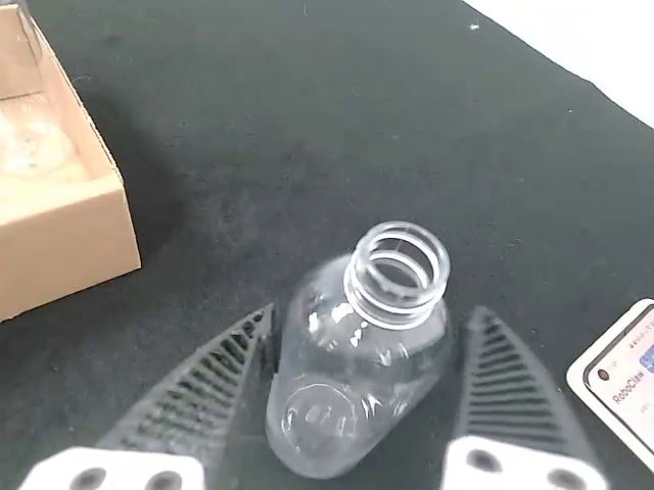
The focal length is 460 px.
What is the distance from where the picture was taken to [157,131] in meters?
0.251

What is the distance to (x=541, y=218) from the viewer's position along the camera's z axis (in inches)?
9.74

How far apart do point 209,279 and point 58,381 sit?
68mm

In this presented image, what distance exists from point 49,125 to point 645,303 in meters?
0.305

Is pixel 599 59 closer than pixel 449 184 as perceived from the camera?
No

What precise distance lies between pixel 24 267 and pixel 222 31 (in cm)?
21.4

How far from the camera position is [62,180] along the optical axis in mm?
220

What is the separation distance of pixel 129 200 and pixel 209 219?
0.040 meters

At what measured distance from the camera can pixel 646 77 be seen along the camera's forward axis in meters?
0.341

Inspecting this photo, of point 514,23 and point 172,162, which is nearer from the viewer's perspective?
point 172,162

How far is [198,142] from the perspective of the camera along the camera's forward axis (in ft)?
0.822

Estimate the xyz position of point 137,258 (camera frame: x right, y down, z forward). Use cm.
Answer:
(-7.7, 0.8, 19.5)

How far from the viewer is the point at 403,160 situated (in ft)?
0.854

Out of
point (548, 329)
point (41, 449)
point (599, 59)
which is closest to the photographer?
point (41, 449)

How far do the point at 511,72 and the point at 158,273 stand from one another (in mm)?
266

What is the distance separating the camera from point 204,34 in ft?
1.007

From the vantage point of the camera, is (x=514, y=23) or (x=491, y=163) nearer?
(x=491, y=163)

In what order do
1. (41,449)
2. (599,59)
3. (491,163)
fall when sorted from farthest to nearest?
(599,59) > (491,163) > (41,449)

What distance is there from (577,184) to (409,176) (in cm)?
9.8

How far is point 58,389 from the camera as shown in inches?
6.78

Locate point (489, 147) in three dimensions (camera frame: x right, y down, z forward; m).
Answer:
(0.099, -0.054, 0.274)

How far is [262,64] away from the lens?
295 millimetres

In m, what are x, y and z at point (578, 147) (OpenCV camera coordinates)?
(0.156, -0.056, 0.283)
